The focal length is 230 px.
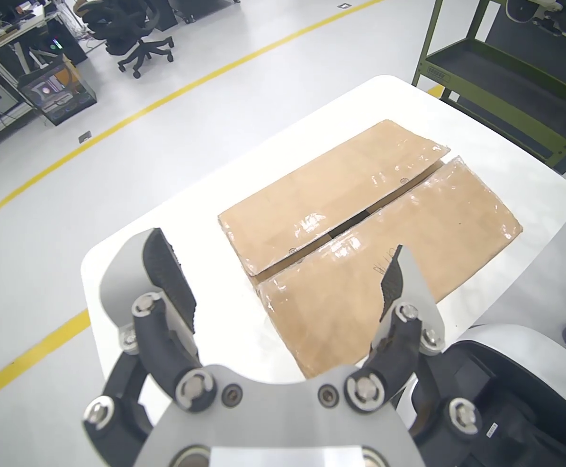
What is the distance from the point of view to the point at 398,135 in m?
0.340

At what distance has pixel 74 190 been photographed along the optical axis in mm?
1570

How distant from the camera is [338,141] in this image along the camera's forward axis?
541 millimetres

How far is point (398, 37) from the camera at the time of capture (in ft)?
6.386

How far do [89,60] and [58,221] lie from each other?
2735mm

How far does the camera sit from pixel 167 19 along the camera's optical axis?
2711mm

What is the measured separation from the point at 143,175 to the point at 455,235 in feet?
5.828

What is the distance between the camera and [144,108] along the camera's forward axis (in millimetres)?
1947

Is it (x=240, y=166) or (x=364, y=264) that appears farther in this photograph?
(x=240, y=166)

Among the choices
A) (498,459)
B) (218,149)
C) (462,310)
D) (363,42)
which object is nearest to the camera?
(462,310)

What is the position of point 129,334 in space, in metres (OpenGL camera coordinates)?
(-0.055, -0.036, -0.077)

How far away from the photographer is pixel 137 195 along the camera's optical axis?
1445 mm

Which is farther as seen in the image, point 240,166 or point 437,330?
point 240,166

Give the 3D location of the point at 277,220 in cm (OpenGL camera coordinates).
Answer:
(-0.8, 1.8, -30.6)

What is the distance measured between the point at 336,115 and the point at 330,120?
0.072 feet

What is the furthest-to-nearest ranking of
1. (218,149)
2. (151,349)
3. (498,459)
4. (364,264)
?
(218,149), (498,459), (364,264), (151,349)

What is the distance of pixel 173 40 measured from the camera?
2.581 meters

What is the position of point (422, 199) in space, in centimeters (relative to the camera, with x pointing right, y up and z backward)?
(17.6, 4.3, -28.2)

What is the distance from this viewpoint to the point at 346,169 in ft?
1.070

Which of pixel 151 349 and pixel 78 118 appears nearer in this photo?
pixel 151 349

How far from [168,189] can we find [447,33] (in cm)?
272.9

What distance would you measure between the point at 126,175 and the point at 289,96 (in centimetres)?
133.0

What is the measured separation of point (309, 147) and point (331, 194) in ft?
0.937
